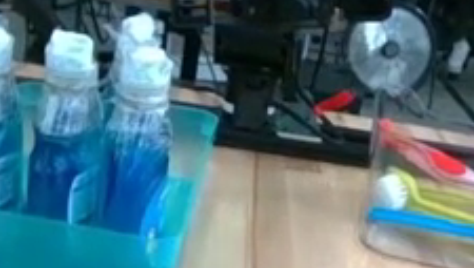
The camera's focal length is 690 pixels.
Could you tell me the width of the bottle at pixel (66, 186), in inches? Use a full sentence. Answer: Width-wise, the bottle at pixel (66, 186) comes in at 1.5 in.
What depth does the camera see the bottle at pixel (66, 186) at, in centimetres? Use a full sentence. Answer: The camera sees the bottle at pixel (66, 186) at a depth of 41.4 cm.
